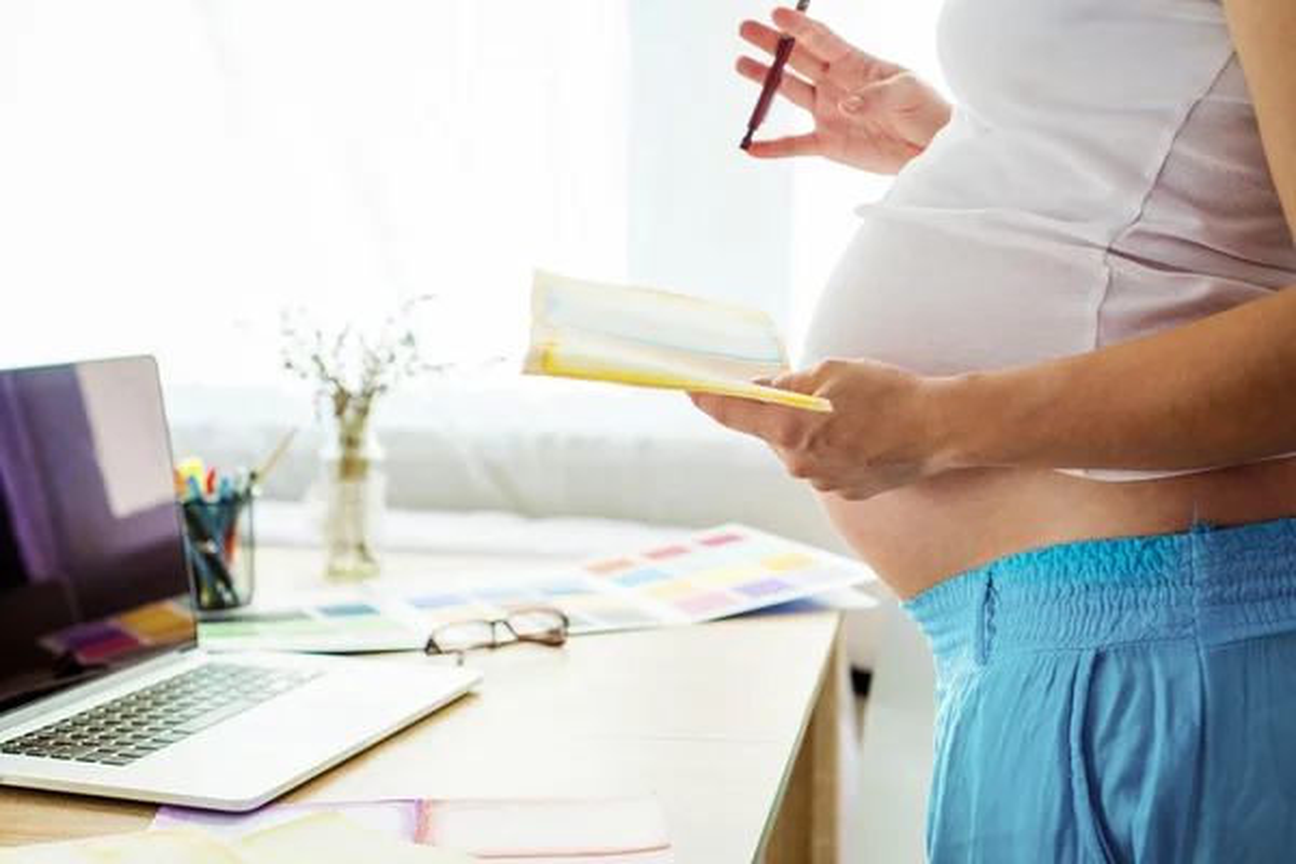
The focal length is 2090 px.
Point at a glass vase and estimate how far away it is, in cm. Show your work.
Position in the image: (353, 502)
Opposite edges: (353, 577), (355, 428)
Span in pixels = √((355 - 353)² + (577 - 428)²) = 149 px
True span ≈ 14.9 cm
Distance = focal length · true span / span in pixels = 2090 · 14.9 / 149 = 209.0 cm
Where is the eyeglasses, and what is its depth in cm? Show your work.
Position in the image: (489, 631)
Opposite edges: (424, 646), (567, 623)
Span in pixels = √((567 - 424)² + (646 - 623)²) = 145 px
True span ≈ 12.5 cm
Distance = focal length · true span / span in pixels = 2090 · 12.5 / 145 = 180.2 cm
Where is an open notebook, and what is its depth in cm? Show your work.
Position in the image: (655, 340)
Opposite edges: (532, 318), (830, 405)
Span in pixels = √((830 - 532)² + (405 - 318)²) = 310 px
True span ≈ 22.7 cm
Distance = focal length · true span / span in pixels = 2090 · 22.7 / 310 = 153.0 cm
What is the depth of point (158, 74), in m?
2.405
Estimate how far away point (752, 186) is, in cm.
224.7
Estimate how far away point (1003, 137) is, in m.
1.441
